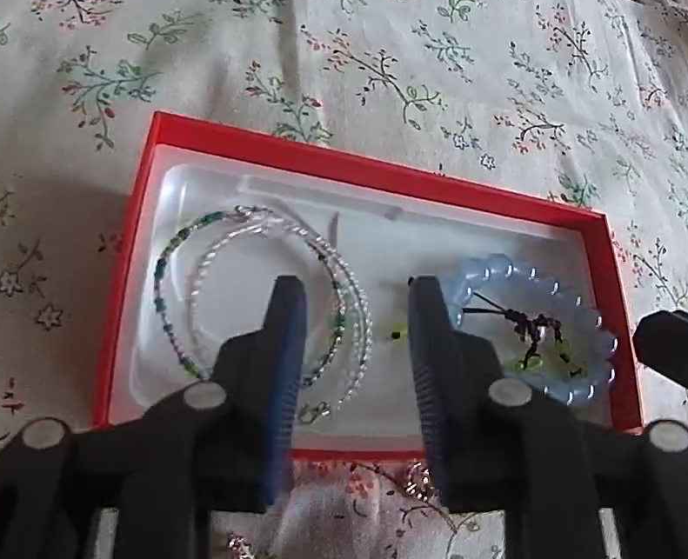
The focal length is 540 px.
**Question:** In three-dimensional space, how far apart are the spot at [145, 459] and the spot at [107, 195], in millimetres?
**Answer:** About 138 mm apart.

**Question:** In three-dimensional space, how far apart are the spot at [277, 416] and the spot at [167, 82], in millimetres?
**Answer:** About 171 mm apart.

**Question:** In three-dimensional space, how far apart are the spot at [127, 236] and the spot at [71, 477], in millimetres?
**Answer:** About 74 mm apart.

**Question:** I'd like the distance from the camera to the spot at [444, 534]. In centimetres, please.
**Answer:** That's 18.3 cm.

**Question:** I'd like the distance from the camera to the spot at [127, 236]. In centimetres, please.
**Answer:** The spot at [127, 236] sits about 12.9 cm away.

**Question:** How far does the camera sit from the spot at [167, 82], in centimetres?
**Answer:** The depth is 20.4 cm.

